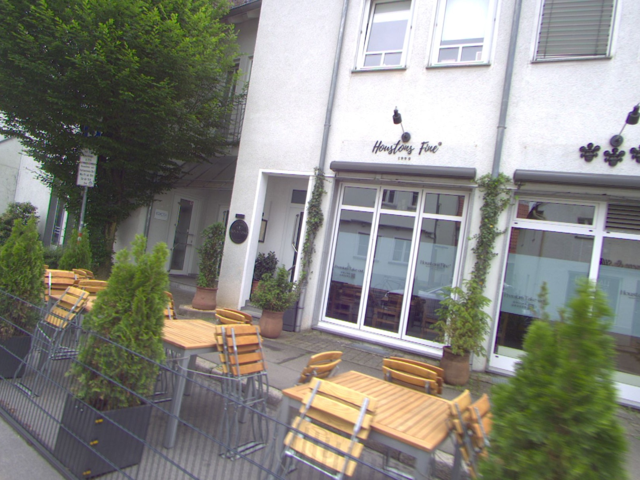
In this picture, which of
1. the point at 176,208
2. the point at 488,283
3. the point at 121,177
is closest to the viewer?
the point at 488,283

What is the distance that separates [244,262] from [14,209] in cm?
923

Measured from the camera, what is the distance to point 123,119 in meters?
7.49

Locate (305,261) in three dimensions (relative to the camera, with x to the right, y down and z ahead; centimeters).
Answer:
(-28, 39, 741)

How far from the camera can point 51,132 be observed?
8.68m

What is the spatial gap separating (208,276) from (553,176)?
19.8 feet

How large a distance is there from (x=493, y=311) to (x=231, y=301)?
16.2 feet

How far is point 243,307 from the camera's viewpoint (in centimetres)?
800

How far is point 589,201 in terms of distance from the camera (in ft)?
19.4

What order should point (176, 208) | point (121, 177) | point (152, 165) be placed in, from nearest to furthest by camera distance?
point (152, 165), point (121, 177), point (176, 208)

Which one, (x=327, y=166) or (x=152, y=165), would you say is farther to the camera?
(x=152, y=165)

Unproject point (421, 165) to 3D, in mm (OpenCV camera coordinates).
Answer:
(1712, -1201, 6720)

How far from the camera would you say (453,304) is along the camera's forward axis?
5489mm

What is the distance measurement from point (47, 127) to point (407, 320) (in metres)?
7.95

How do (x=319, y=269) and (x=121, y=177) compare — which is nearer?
(x=319, y=269)

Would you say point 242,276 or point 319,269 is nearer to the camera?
point 319,269

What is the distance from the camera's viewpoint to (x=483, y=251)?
20.0 feet

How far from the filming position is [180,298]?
892 centimetres

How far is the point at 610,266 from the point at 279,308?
5.16m

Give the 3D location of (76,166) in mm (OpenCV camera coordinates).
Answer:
(-5832, -1697, 9472)

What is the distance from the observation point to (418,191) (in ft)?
22.9

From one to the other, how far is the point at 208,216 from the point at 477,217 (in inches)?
318

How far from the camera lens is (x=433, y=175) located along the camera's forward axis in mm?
6428
